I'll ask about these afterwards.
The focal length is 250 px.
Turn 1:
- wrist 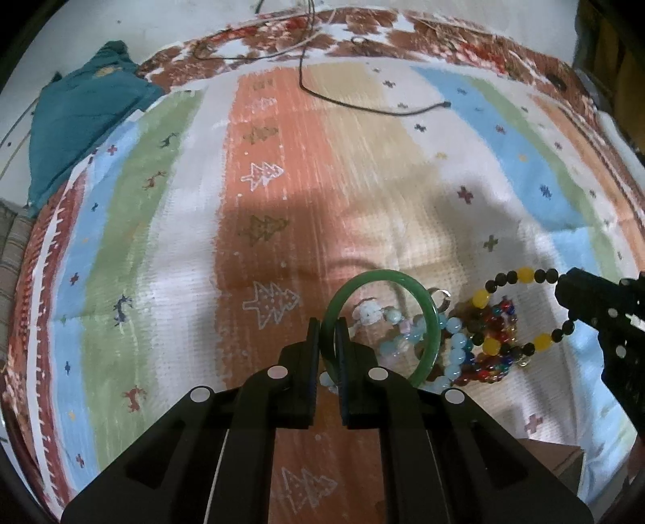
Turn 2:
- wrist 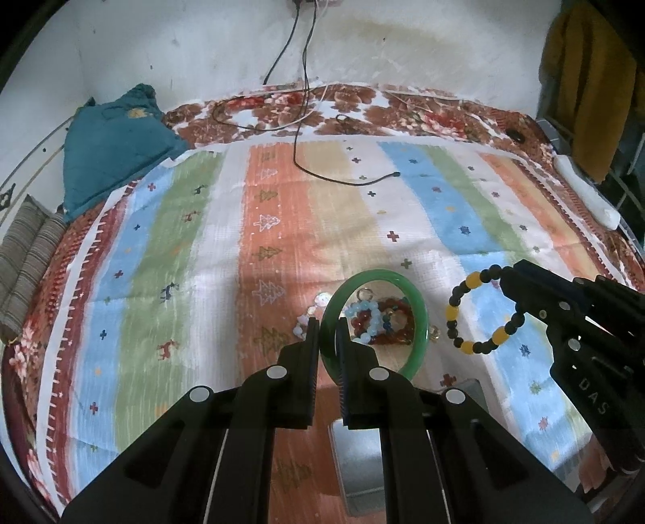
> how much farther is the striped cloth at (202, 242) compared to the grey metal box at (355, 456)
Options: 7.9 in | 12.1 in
7.9 in
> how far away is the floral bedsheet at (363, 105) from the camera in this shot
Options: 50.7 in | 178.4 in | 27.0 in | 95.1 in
27.0 in
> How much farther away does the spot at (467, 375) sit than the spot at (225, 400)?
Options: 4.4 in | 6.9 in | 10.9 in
6.9 in
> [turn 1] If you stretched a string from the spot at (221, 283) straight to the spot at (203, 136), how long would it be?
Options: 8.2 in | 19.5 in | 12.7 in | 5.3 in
8.2 in
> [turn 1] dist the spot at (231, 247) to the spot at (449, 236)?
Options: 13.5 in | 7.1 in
7.1 in
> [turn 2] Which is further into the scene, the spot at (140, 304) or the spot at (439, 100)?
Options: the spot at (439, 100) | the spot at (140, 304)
the spot at (439, 100)
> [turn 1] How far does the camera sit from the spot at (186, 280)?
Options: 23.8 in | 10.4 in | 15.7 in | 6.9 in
6.9 in
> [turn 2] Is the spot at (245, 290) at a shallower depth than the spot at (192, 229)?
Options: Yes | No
Yes
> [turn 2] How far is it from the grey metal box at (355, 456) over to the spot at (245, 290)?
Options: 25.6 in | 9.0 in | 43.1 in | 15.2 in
9.0 in
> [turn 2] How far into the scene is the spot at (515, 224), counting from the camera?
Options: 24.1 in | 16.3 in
16.3 in
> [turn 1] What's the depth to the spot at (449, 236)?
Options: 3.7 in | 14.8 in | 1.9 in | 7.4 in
7.4 in
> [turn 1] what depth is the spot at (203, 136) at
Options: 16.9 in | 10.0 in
10.0 in
